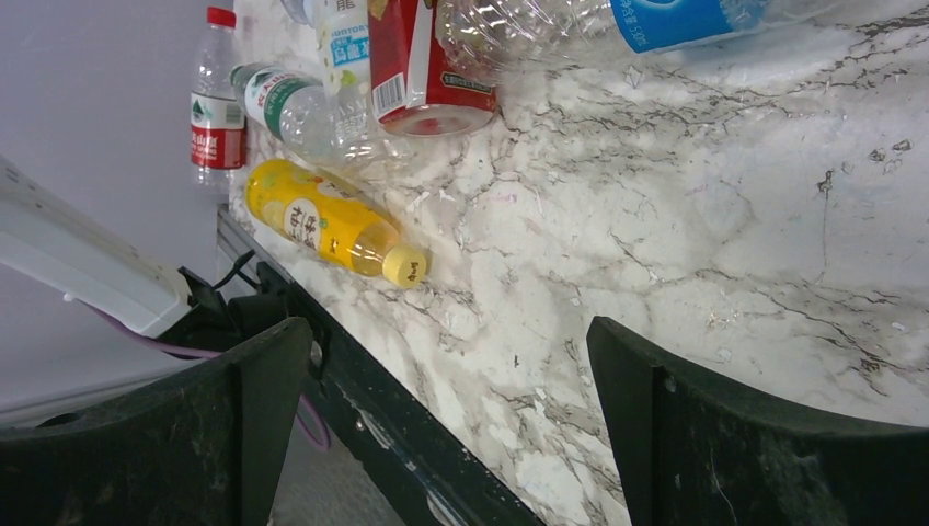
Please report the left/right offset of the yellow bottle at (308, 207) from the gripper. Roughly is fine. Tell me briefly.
Maybe 12 cm to the left.

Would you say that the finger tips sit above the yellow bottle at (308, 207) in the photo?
No.

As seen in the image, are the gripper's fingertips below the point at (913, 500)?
No.

